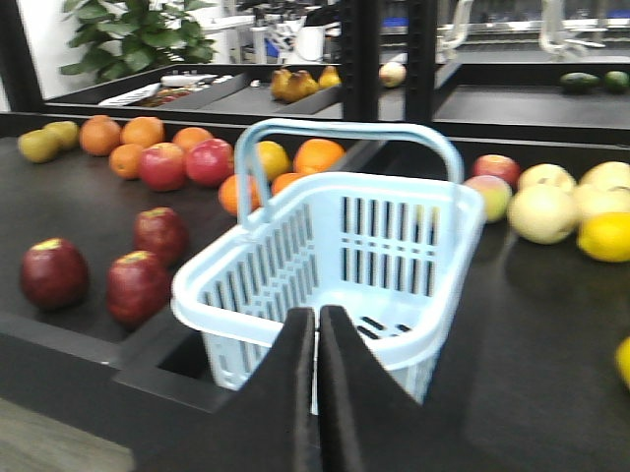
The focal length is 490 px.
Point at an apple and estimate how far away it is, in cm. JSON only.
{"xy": [53, 270], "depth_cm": 58.2}
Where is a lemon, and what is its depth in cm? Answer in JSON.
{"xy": [604, 233], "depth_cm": 60.9}
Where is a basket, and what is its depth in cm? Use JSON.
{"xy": [379, 246], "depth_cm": 55.2}
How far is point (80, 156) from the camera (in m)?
1.23
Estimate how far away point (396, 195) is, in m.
0.52
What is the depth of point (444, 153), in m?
0.35
